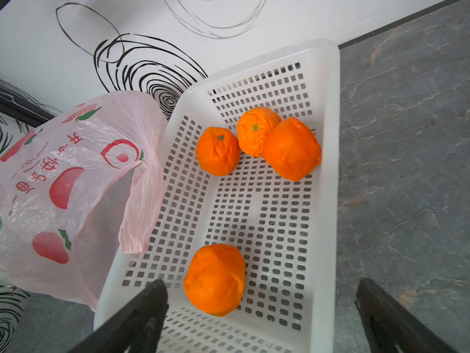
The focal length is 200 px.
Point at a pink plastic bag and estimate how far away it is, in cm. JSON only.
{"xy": [70, 199], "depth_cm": 29.0}
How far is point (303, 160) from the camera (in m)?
0.244
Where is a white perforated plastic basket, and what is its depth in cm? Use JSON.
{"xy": [260, 212], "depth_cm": 30.5}
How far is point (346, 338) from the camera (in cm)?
20.1
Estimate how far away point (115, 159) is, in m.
0.309
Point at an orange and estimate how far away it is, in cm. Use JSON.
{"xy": [215, 278], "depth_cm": 21.9}
